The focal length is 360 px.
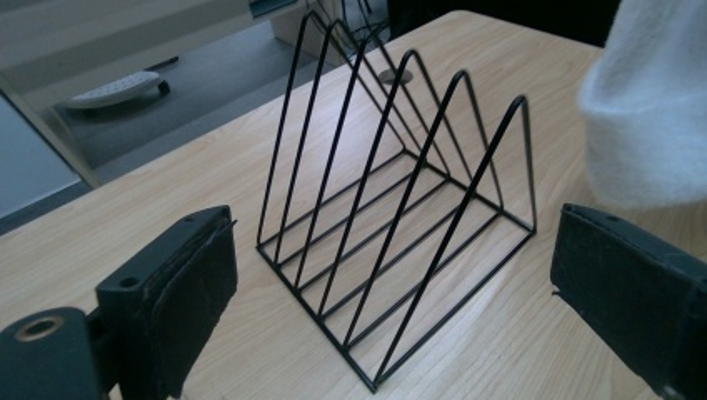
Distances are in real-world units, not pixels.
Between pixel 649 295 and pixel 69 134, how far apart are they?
1.824m

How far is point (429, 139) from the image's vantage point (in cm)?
19.3

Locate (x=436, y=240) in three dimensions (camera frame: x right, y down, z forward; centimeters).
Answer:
(7.2, 3.6, 31.9)

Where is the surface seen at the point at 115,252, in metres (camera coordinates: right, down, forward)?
(-0.225, 0.049, 0.340)

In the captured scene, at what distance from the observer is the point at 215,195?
38.0cm

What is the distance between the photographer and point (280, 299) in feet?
0.963

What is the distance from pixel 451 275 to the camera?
29.5 centimetres

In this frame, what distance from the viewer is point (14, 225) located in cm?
116.6

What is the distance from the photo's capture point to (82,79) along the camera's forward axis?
1.113m

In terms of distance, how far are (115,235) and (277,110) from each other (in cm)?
23.9

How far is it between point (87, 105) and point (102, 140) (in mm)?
197

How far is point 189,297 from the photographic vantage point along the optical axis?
0.070 m

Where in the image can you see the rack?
(392, 217)

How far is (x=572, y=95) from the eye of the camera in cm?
44.7

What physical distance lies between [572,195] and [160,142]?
4.903ft

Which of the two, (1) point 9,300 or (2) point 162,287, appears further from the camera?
(1) point 9,300

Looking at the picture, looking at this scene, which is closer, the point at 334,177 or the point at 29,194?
the point at 334,177

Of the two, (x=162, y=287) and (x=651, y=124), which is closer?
(x=162, y=287)
